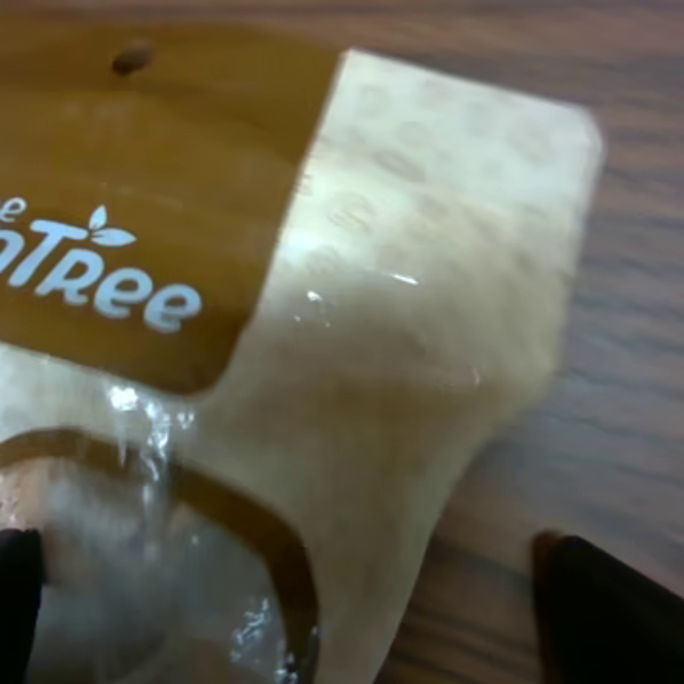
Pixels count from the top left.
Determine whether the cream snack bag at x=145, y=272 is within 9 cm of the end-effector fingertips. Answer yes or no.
yes

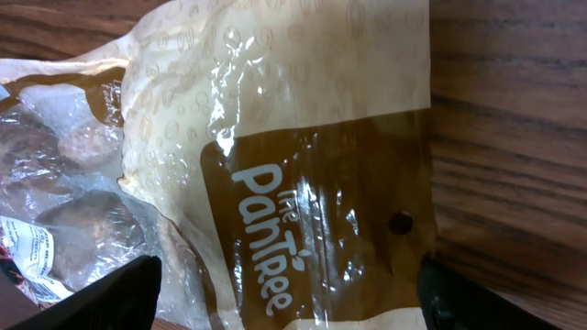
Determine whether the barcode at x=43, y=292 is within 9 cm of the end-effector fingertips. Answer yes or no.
no

